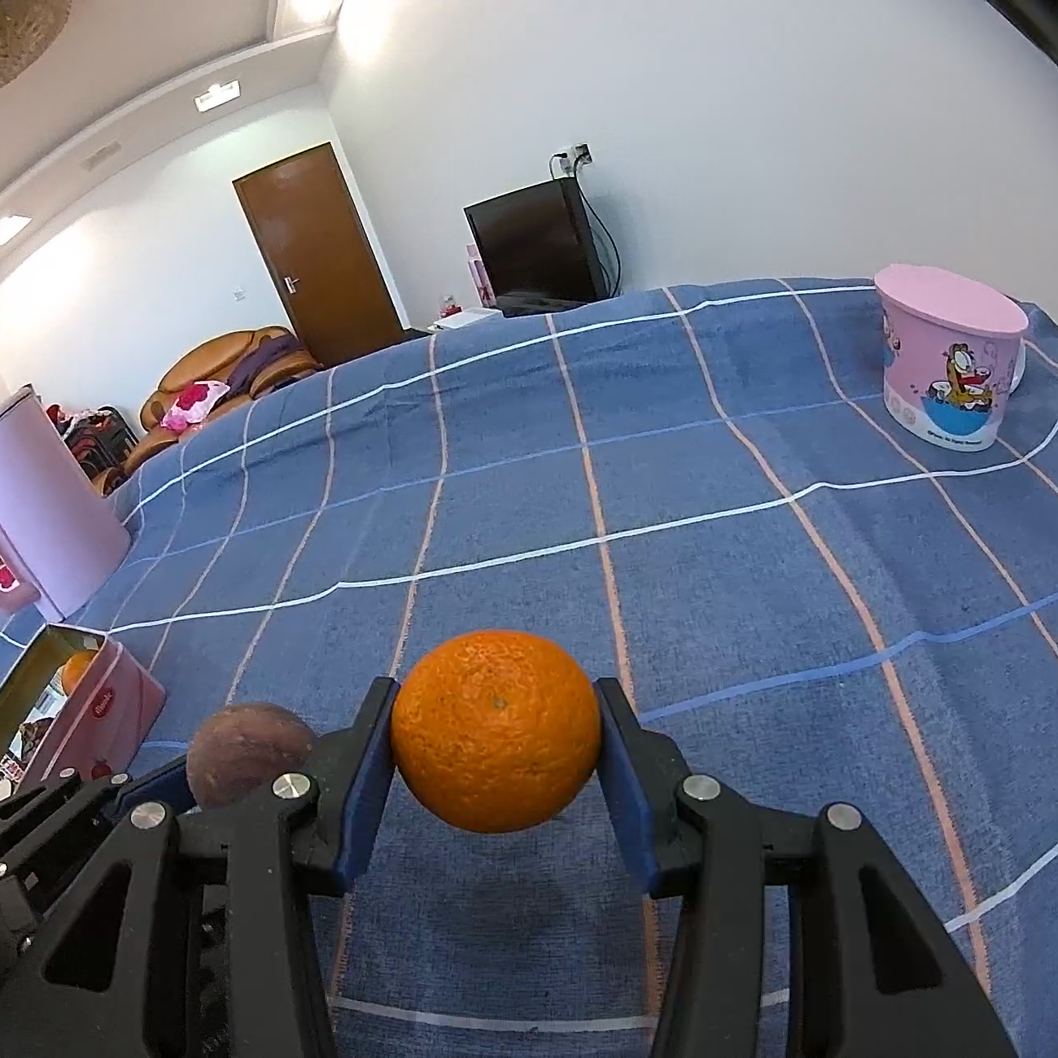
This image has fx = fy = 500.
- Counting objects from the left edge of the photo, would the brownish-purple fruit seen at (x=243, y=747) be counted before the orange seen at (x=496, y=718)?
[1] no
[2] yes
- [2] yes
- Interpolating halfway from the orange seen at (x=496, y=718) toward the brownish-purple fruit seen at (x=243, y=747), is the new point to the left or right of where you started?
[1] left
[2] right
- [1] left
